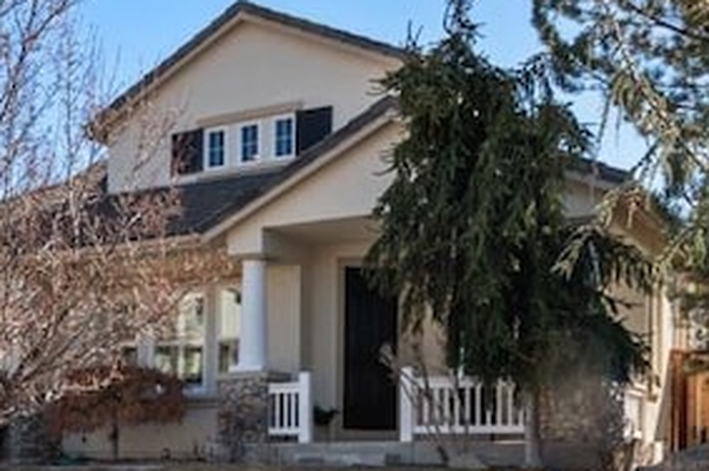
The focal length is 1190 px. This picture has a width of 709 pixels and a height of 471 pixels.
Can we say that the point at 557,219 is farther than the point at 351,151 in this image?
No

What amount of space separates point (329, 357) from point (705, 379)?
5.70 meters

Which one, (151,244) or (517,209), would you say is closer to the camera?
(151,244)

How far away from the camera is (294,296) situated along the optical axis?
61.7 ft

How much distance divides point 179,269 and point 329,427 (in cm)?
649

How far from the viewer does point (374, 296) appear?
61.6 ft

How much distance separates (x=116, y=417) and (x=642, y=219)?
8.33 m

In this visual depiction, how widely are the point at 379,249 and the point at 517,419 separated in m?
2.95

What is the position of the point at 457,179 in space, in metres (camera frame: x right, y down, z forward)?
(1.19, -0.65, 14.25)

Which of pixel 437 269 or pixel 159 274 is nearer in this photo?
pixel 159 274

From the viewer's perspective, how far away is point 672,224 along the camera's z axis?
36.3 feet

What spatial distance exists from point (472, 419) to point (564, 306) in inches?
98.6

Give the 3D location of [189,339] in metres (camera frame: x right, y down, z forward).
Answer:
(-2.77, 1.74, 19.66)

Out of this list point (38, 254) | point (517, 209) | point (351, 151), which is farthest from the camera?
point (351, 151)

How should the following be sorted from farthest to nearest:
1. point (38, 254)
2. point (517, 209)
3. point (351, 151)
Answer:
point (351, 151) → point (517, 209) → point (38, 254)

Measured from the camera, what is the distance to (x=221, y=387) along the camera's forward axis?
58.5 ft

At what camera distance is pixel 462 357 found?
14.0 meters

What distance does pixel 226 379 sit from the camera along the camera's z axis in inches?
700

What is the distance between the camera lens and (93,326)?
31.9ft

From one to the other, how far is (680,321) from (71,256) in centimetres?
916

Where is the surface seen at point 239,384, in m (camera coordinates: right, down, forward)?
(-1.72, 2.22, 17.51)

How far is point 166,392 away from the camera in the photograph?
18.3 meters

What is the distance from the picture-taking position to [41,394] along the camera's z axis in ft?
32.4
